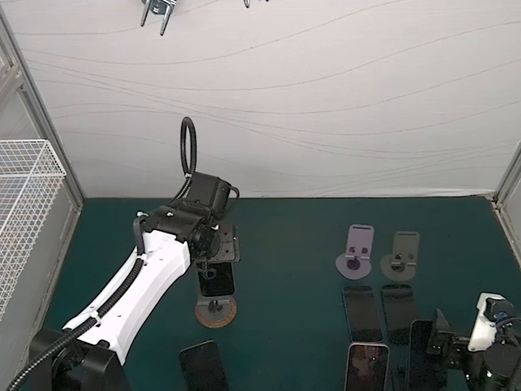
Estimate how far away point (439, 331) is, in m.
0.718
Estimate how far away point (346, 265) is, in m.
1.102
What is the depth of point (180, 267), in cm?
58.9
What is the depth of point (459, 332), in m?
0.715
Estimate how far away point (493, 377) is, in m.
0.583
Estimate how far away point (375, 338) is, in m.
0.967
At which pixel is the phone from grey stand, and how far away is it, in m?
(395, 298), 1.037 m
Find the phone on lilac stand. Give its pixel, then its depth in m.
(364, 320), 0.993 m
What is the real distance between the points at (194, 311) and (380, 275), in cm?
45.7
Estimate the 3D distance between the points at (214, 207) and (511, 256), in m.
0.826
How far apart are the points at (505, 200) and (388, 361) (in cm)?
74.4
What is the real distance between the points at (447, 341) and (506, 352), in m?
0.126
